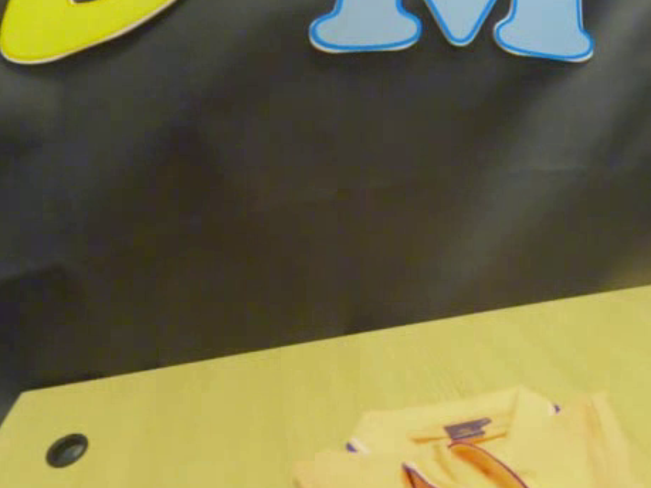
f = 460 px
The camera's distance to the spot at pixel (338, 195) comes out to 0.486m.
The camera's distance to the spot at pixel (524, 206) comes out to 0.508m.
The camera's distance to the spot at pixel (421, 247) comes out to 0.514m.
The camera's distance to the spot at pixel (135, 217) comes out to 0.469m.
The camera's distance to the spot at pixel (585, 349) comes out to 0.417m.
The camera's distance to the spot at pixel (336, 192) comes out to 0.485m.
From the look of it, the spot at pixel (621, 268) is 0.545m from the camera.
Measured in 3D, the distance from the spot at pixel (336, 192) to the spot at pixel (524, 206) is 0.223m.
